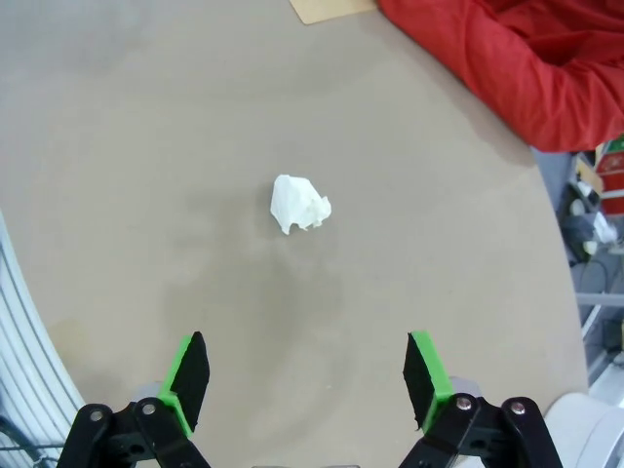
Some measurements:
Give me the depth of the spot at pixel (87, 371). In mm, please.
roughly 277 millimeters
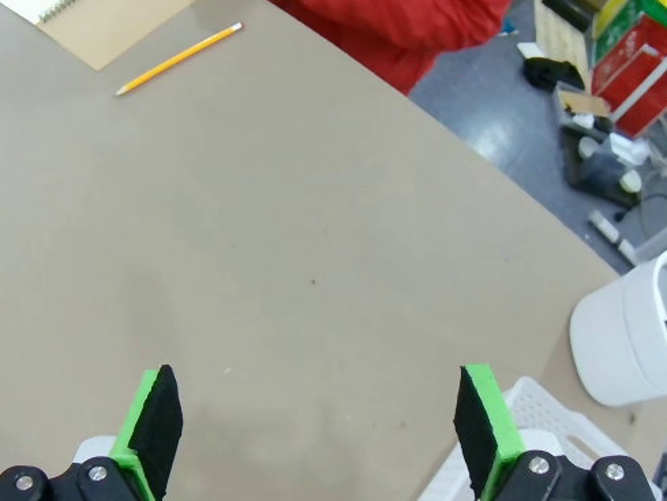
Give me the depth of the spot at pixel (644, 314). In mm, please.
roughly 374 millimeters
